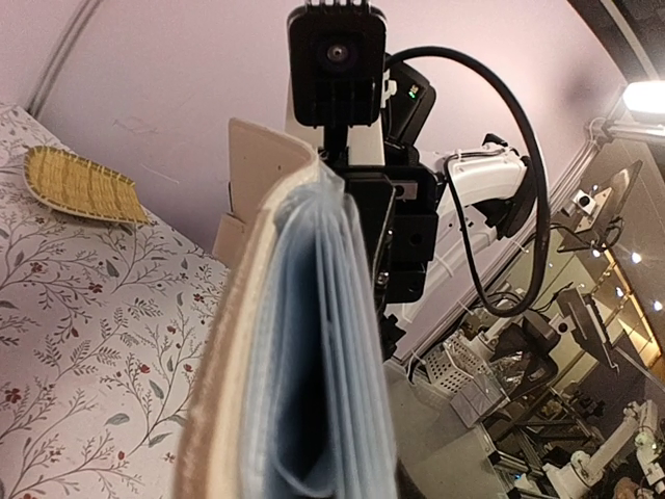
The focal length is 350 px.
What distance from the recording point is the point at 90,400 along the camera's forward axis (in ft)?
0.769

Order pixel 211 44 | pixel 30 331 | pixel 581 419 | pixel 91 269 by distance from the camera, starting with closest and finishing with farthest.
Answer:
1. pixel 30 331
2. pixel 91 269
3. pixel 211 44
4. pixel 581 419

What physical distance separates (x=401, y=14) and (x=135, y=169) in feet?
1.951

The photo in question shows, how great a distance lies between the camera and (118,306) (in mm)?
353

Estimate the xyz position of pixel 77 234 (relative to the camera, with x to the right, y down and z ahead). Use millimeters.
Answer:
(-332, -13, 387)

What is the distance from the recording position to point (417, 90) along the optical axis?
21.3cm

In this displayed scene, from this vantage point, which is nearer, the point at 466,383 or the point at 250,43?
the point at 250,43

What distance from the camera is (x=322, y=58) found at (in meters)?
0.116

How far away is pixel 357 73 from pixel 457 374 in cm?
82.8

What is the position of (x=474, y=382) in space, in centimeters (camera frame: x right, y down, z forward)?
(34.6, 32.7, 75.2)

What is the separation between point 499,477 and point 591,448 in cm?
290.0

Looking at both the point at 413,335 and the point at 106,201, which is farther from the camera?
the point at 413,335

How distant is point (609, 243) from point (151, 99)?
2.916 ft

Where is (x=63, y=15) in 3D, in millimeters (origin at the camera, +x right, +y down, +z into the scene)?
(-515, -445, 450)

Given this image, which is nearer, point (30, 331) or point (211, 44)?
point (30, 331)

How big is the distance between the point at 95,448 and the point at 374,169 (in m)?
0.285

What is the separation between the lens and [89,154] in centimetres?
59.8

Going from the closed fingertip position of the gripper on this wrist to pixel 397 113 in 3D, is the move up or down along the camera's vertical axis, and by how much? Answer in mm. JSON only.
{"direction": "up", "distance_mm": 138}

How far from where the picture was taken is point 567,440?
2.501 m

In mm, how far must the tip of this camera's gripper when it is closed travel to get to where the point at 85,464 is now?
233

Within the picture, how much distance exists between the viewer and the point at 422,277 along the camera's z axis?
0.585 feet

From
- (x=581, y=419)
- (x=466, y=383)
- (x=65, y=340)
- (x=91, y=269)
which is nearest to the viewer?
(x=65, y=340)

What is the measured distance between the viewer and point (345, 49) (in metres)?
0.114

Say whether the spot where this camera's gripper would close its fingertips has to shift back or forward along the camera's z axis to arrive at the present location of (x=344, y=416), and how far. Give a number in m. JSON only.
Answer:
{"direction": "back", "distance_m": 0.041}

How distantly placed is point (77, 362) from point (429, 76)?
2.261 feet

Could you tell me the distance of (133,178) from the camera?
0.624m

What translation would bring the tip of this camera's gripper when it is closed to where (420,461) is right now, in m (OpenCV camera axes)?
(0.147, 0.298, 0.394)
